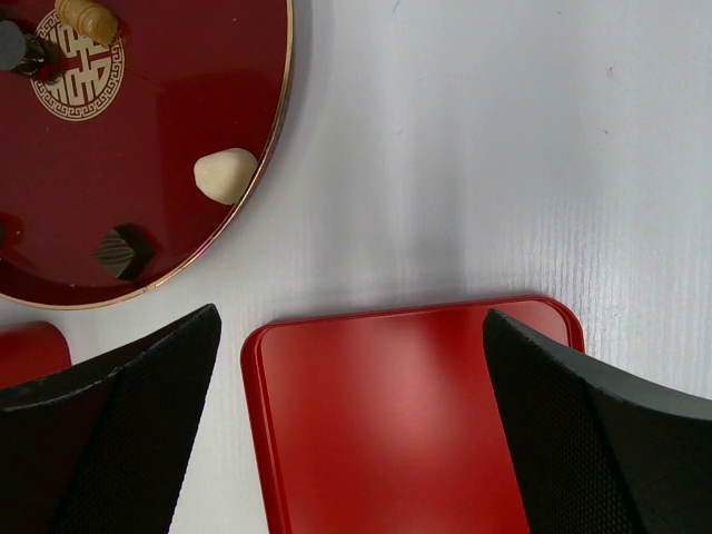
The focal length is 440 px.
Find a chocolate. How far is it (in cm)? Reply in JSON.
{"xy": [125, 250], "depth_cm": 25.3}
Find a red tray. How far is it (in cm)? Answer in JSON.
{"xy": [379, 434], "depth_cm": 25.0}
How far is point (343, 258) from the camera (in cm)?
24.6
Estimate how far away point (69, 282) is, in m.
0.280
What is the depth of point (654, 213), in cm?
21.2
